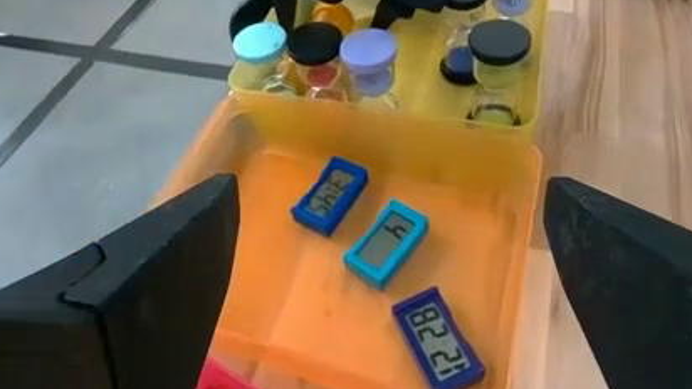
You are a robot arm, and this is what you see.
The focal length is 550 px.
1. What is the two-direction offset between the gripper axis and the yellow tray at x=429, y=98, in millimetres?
60 millimetres right, 105 millimetres down
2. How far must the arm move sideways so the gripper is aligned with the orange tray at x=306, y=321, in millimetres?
43 millimetres left
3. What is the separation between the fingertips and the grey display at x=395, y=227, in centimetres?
Approximately 30.5 centimetres
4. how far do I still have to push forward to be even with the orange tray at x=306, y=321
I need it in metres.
Approximately 0.209 metres
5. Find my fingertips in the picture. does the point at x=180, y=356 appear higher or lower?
Lower
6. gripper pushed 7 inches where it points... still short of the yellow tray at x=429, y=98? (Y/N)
Y
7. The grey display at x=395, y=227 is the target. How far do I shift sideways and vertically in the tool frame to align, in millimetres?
21 millimetres right, 163 millimetres down
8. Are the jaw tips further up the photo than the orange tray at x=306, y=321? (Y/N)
Y
